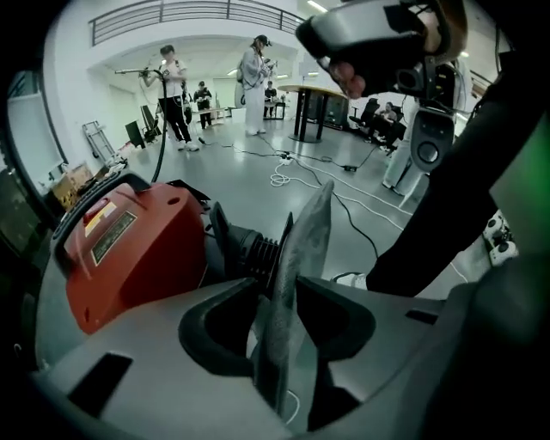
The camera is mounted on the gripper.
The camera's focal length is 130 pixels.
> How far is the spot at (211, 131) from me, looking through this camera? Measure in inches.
94.2 in.
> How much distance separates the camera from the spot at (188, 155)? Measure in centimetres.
143.6 cm.
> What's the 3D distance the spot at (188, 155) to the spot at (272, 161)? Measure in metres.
1.176 m.
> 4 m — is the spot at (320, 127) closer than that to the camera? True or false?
True.
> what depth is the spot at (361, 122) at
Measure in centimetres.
251.3 cm.
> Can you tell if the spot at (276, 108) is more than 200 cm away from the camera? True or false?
True.
